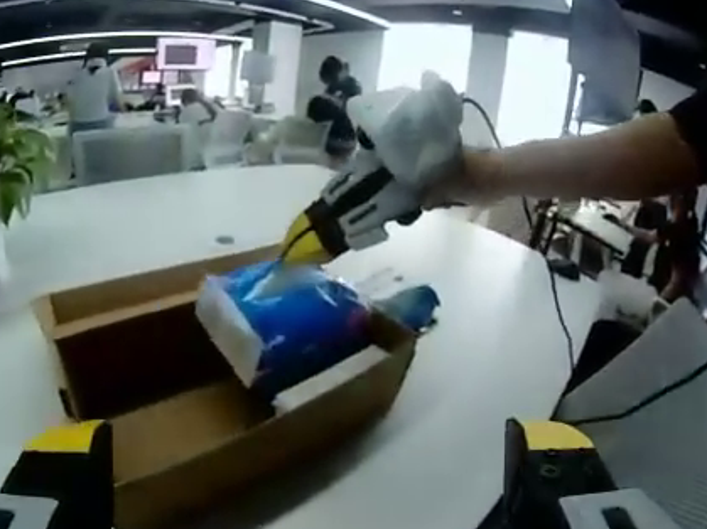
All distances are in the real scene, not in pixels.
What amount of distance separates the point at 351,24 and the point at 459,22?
1961mm

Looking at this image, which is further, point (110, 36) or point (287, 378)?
point (110, 36)

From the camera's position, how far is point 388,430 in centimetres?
32.4

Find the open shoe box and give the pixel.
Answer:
[205, 437]

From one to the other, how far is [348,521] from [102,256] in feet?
1.850

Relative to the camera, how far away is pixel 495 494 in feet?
0.870

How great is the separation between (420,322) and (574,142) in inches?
12.06

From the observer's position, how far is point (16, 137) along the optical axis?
1.102 feet

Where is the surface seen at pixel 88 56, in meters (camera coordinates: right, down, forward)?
(-1.920, -1.627, 1.798)

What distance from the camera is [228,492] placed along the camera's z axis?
21.8cm

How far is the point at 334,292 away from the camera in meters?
0.319

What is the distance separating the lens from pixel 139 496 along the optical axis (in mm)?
151

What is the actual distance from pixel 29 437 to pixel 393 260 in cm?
63.9

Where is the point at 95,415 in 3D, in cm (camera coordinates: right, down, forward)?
(-23.7, 14.4, 24.9)

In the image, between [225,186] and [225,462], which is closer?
[225,462]

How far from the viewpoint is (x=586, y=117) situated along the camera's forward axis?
61.74 inches

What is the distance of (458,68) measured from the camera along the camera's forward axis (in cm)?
468.4

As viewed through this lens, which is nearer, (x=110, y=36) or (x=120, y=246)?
(x=120, y=246)
